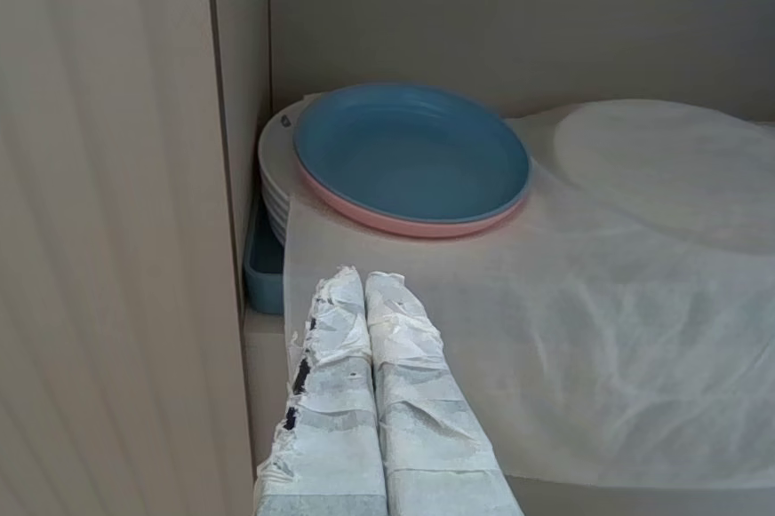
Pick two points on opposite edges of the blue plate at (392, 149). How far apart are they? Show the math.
Real span ≈ 19.5 cm
Edge pixels: (295, 133), (528, 172)
Apparent span = √((528 − 295)² + (172 − 133)²) = 236 px
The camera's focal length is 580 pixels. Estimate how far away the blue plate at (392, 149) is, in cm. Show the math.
Distance from the camera = focal length × real span / apparent span = 580 × 19.5 / 236 = 47.9 cm
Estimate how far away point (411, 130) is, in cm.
53.8
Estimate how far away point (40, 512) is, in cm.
62.2
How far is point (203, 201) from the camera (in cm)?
34.0
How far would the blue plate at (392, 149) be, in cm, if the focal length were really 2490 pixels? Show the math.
Distance from the camera = focal length × real span / apparent span = 2490 × 19.5 / 236 = 205.7 cm
